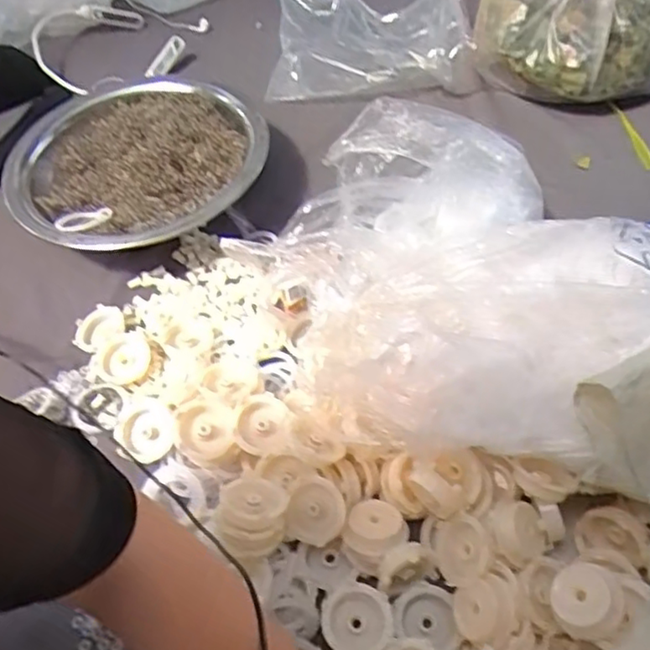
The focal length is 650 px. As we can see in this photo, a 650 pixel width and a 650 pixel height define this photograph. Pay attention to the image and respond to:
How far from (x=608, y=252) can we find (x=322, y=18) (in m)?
0.624

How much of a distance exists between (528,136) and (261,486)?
0.615 metres

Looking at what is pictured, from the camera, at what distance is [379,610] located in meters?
0.513

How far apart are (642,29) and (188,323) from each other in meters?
0.701

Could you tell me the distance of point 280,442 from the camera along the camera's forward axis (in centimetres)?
56.3

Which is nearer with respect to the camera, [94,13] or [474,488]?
[474,488]

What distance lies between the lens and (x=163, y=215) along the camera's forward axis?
0.739 meters

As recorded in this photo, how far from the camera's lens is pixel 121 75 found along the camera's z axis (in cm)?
104.2

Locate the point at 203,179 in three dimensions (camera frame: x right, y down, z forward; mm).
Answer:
(-143, -171, 765)

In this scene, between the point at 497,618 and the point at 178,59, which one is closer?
the point at 497,618

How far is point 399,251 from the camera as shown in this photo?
0.644 meters

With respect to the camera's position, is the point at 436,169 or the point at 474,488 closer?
the point at 474,488

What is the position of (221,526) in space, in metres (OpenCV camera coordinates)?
(-0.080, 0.156, 0.505)

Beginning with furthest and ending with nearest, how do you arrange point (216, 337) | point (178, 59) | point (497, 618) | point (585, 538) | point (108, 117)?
point (178, 59) > point (108, 117) > point (216, 337) > point (585, 538) > point (497, 618)

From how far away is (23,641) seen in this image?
51.4 cm

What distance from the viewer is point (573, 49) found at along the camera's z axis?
2.875 ft

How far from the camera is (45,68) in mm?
979

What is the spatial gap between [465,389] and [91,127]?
25.12 inches

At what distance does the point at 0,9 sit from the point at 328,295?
0.819 metres

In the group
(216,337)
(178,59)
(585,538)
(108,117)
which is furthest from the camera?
(178,59)

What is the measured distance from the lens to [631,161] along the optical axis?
0.928 meters

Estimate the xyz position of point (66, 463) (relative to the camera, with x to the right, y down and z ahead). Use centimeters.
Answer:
(-13.2, 7.1, 33.2)

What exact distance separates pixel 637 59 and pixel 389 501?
71.4cm
